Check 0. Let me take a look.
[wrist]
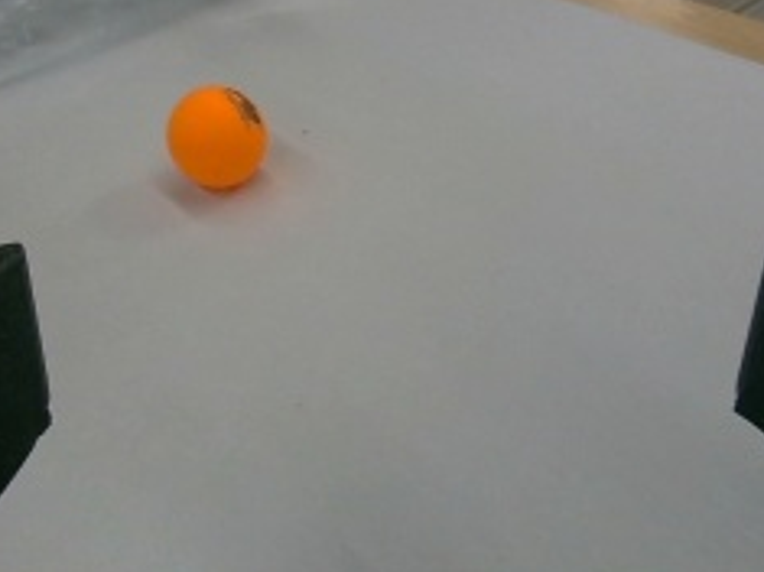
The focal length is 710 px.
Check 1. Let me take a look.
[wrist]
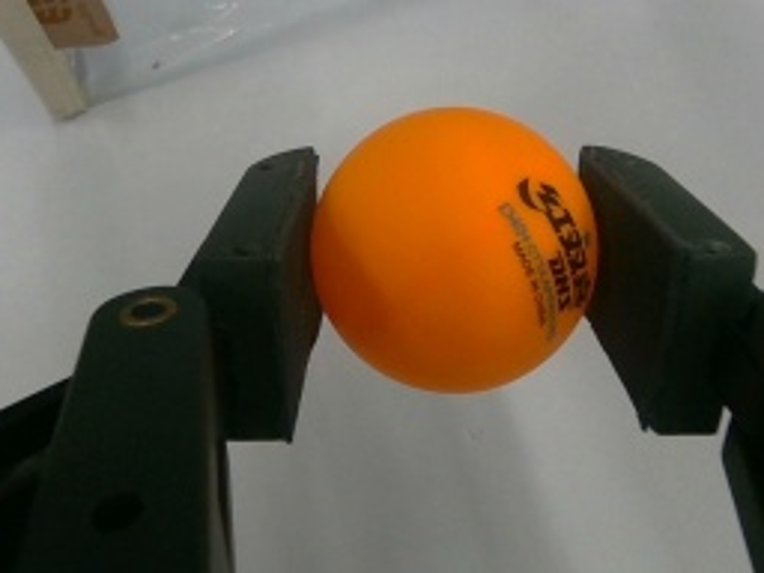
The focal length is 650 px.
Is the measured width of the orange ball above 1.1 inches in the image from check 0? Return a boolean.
True
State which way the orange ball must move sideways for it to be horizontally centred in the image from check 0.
Right.
